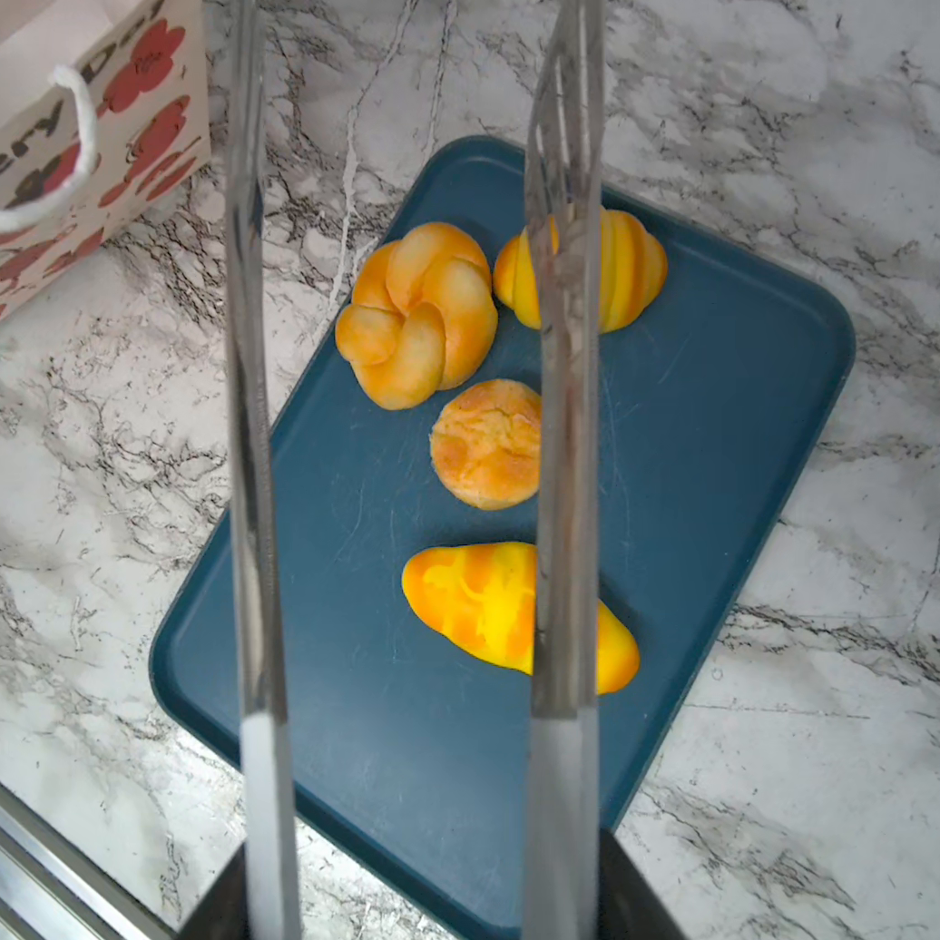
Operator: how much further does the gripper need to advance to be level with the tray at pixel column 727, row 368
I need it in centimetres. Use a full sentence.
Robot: The approach depth from the fingertips to the tray at pixel column 727, row 368 is about 28.7 centimetres.
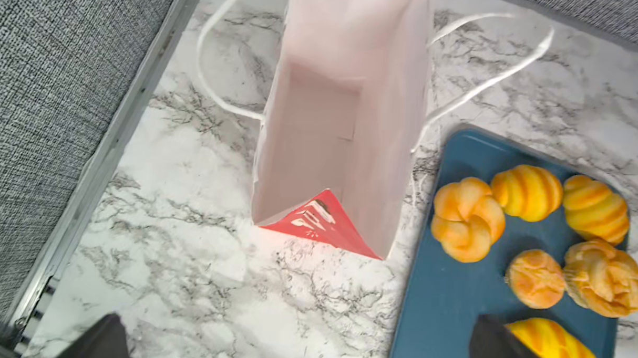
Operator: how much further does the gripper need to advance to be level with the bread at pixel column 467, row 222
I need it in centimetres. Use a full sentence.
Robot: The approach depth from the fingertips to the bread at pixel column 467, row 222 is about 28.2 centimetres.
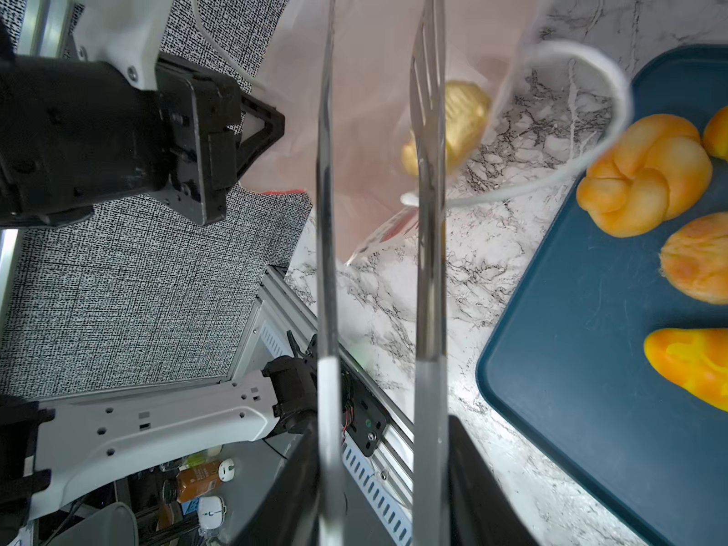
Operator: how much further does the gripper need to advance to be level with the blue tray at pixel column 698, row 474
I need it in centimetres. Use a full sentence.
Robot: The approach depth from the fingertips to the blue tray at pixel column 698, row 474 is about 9.0 centimetres.
